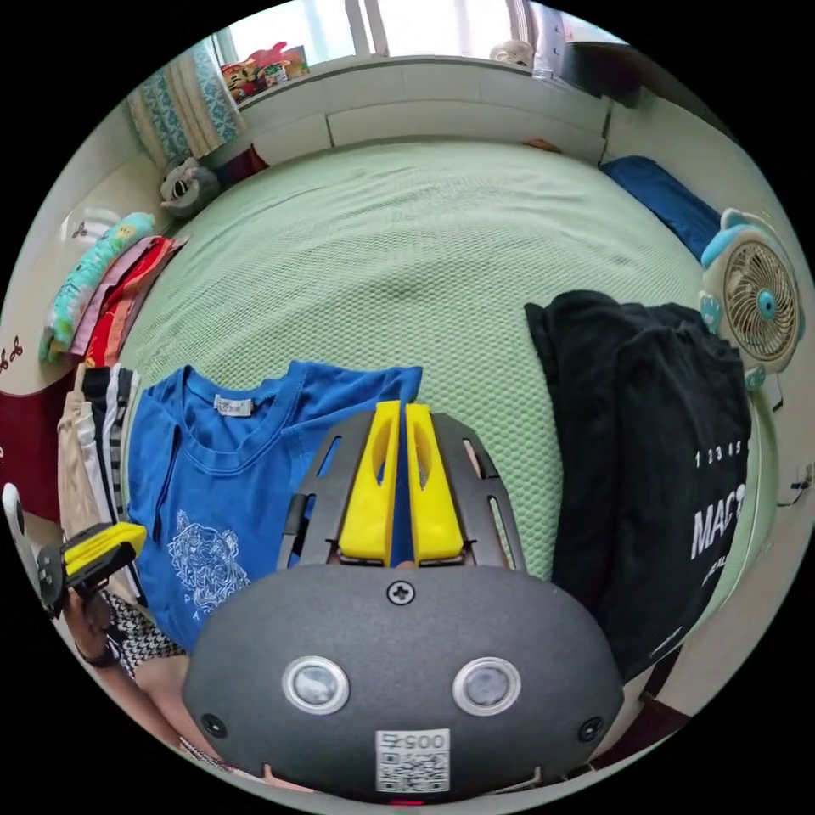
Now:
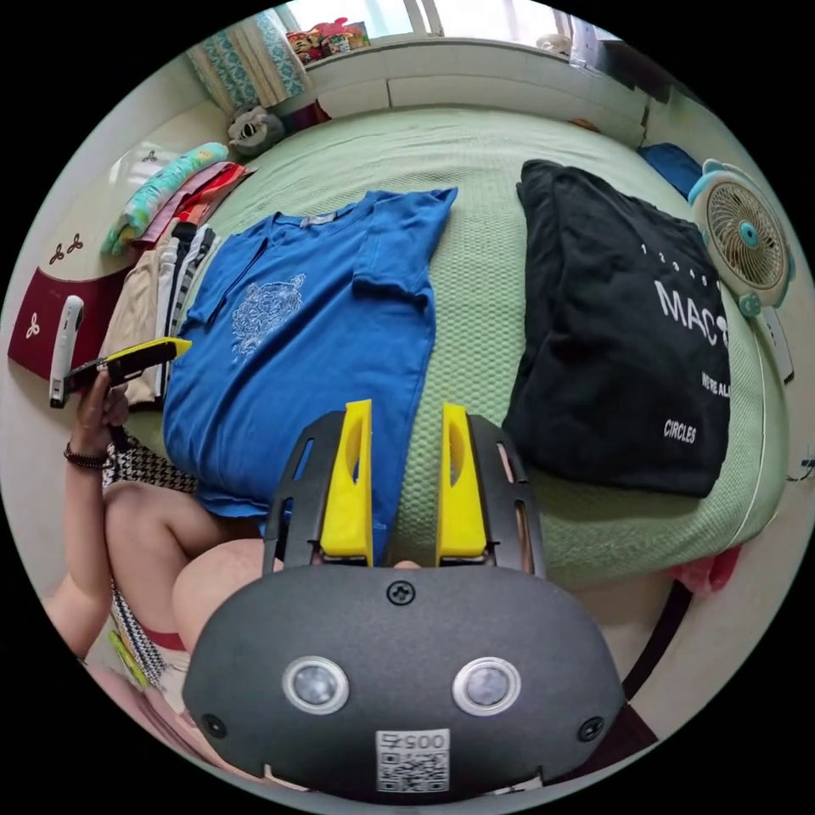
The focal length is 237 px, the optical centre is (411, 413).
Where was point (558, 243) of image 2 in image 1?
[607, 542]
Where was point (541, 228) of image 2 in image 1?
[585, 495]
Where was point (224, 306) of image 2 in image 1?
[162, 529]
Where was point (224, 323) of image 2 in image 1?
[172, 554]
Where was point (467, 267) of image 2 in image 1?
hidden
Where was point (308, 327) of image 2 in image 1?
hidden
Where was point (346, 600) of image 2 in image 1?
on the gripper
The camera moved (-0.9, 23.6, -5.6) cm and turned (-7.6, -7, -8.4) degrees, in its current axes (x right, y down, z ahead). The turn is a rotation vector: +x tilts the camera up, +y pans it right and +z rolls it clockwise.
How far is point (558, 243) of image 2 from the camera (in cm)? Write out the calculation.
Match in image 1: (607, 542)
Lens distortion: too large to triangulate
Depth ~ 15.6 cm
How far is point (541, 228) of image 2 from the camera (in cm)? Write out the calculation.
Match in image 1: (585, 495)
Lens distortion: too large to triangulate
Depth ~ 17.2 cm
